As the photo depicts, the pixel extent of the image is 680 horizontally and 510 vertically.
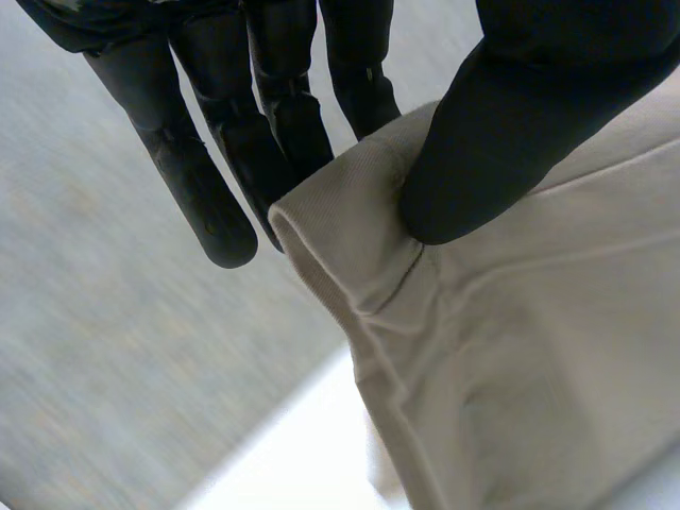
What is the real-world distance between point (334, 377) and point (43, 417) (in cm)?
38.9

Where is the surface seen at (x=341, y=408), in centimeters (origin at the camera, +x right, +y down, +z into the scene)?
(0.1, 19.9, 55.2)

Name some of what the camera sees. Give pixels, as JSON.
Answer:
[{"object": "shorts", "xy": [509, 352]}]

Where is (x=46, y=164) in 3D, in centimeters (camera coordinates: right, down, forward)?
(-38.5, -12.4, 54.0)

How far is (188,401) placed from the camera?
59.2cm

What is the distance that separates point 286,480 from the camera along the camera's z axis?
1.681ft

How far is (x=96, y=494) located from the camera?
56.2 centimetres

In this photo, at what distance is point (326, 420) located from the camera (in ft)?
1.809

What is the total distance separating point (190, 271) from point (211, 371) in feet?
0.483

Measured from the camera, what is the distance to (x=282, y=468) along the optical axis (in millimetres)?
534

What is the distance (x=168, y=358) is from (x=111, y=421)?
4.35 inches

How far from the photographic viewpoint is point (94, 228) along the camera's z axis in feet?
1.827

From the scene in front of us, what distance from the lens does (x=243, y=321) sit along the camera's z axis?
611 millimetres

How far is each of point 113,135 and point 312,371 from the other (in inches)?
17.26

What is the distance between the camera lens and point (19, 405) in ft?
1.759
